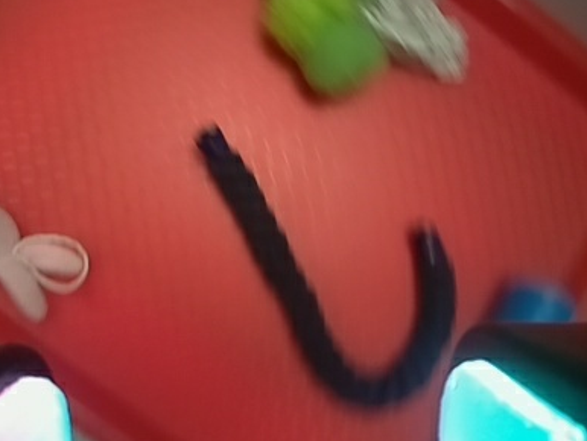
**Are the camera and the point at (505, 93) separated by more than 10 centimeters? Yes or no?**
yes

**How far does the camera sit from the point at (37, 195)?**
approximately 23.8 centimeters

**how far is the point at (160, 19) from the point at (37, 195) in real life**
approximately 11.1 centimeters

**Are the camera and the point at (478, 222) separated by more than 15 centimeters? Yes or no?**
yes

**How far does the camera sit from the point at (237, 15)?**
approximately 25.9 centimeters

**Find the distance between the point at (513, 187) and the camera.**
approximately 28.4 centimeters

